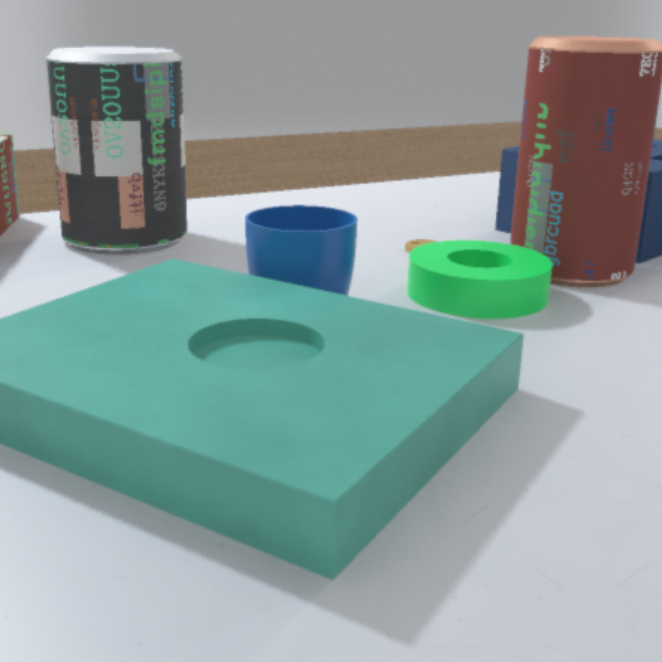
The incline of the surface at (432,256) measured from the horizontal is 0°.
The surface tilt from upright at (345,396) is 90°.
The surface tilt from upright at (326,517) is 0°.
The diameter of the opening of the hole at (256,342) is 4.9cm.
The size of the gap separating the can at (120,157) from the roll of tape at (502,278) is 14.5cm.
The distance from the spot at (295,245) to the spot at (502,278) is 9.8cm.
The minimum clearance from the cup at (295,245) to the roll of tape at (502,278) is 3.1cm.
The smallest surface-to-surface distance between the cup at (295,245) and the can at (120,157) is 9.5cm.
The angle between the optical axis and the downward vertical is 69°.
